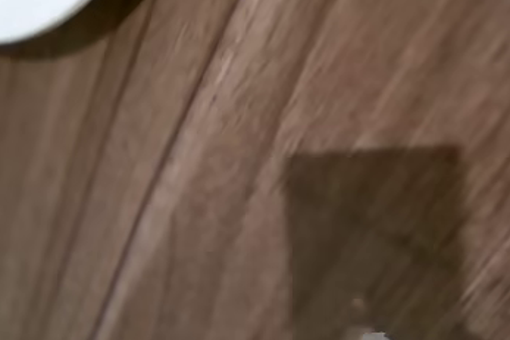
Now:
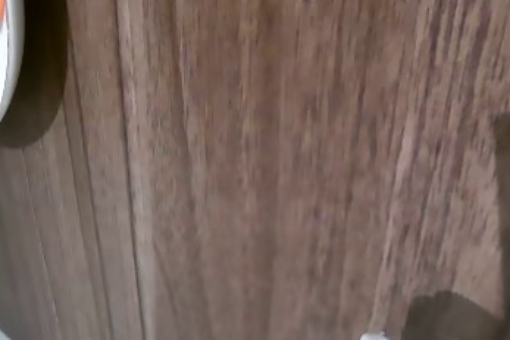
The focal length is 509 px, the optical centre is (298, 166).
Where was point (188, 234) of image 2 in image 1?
[229, 218]
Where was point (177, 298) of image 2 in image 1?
[178, 274]
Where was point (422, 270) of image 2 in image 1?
[499, 318]
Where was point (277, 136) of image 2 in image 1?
[396, 161]
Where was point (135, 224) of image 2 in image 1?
[157, 189]
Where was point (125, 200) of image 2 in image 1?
[154, 161]
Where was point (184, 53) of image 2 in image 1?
[319, 49]
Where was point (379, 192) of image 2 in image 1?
[488, 242]
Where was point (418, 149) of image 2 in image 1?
out of view
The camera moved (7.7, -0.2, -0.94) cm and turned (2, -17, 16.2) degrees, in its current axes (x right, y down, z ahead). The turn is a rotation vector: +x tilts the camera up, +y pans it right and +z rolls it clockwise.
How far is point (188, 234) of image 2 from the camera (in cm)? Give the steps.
Match in image 1: (229, 218)
Lens distortion: small
With the camera's turn undone = (229, 218) rotated by (-2, 17, -16.2) degrees = (399, 232)
Shift in x = 399 - 188 = 211 px
Pixels from centre = 399 - 298 = 101 px
Depth = (focal length * move right - pixels from centre * move ahead) / shift = (509 * 7.7 - 101 * (-0.94)) / 211 = (3919.3 - (-94.94)) / 211 = 4014.24 / 211 = 19.0 cm
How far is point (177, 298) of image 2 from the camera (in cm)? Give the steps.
Match in image 1: (178, 274)
Lens distortion: small
With the camera's turn undone = (178, 274) rotated by (-2, 17, -16.2) degrees = (366, 299)
Shift in x = 366 - 177 = 189 px
Pixels from centre = 366 - 298 = 68 px
Depth = (focal length * move right - pixels from centre * move ahead) / shift = (509 * 7.7 - 68 * (-0.94)) / 189 = (3919.3 - (-63.92)) / 189 = 3983.22 / 189 = 21.1 cm
